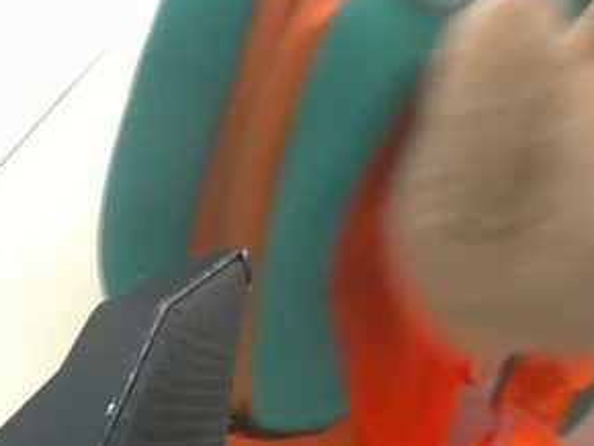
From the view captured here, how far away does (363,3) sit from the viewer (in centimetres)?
15.0

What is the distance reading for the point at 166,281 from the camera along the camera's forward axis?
9.0 centimetres

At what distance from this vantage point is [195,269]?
0.094 m

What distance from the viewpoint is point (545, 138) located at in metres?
0.138

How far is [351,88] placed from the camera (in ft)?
0.501

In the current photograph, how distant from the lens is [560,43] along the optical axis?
13.4cm

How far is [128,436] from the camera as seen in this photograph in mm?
66

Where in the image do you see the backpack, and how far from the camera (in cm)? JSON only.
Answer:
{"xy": [275, 129], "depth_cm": 16.2}
